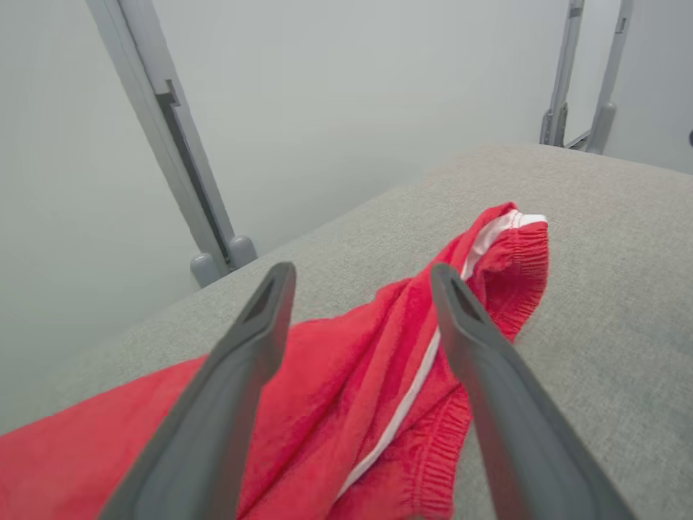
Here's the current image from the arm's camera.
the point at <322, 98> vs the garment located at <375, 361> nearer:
The garment located at <375, 361>.
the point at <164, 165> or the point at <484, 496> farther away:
The point at <164, 165>.
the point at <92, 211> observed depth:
49.2 centimetres.
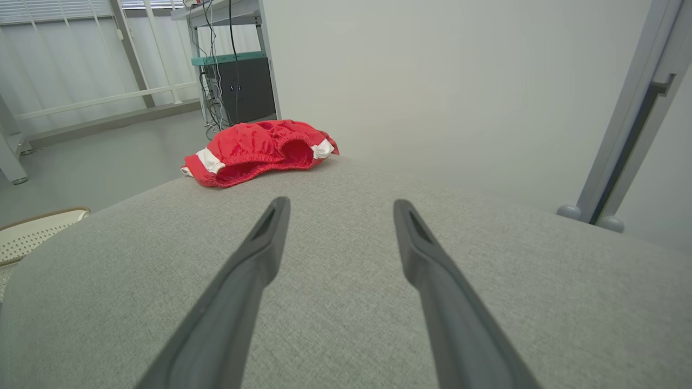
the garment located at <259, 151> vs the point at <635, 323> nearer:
The point at <635, 323>.
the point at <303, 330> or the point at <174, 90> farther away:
The point at <174, 90>.
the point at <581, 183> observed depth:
50.6 centimetres.
